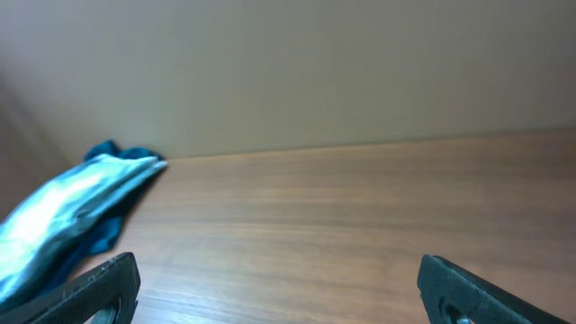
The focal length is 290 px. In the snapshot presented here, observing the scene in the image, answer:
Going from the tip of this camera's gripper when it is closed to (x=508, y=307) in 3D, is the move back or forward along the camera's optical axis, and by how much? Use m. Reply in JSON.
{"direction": "back", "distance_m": 0.034}

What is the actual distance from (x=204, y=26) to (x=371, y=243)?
0.479 metres

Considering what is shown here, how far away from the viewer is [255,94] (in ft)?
1.997

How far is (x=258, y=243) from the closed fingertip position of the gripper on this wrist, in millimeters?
377

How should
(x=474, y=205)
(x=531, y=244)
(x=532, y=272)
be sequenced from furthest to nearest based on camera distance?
(x=474, y=205) → (x=531, y=244) → (x=532, y=272)

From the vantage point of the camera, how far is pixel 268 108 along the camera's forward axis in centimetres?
62.2

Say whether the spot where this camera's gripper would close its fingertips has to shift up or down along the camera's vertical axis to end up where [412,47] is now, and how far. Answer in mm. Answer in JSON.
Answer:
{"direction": "up", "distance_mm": 221}

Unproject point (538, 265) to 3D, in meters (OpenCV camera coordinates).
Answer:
(0.280, 0.115, 0.319)

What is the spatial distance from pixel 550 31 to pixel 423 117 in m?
0.206

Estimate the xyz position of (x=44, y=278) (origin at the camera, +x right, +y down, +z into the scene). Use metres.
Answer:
(-0.393, 0.192, 0.472)

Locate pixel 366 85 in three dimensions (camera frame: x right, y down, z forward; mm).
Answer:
(150, -138, 536)

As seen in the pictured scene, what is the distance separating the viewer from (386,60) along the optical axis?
49.9cm

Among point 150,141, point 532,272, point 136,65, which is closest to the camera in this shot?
point 532,272

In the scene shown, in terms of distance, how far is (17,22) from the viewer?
2.164 ft

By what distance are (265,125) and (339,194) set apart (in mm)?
248

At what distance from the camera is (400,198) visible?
0.457m

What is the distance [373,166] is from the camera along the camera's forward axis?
1.778ft

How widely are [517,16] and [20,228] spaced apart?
94.8 cm

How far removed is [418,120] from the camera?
54.9cm

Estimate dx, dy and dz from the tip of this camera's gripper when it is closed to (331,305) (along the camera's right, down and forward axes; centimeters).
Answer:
(5.5, 13.5, 24.7)

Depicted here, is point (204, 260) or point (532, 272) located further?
point (204, 260)

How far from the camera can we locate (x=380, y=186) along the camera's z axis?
1.614 ft

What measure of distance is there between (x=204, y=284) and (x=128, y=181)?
382 millimetres

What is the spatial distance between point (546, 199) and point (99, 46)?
85.9cm

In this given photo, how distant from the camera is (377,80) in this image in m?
0.524

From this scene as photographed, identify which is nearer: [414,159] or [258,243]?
[258,243]
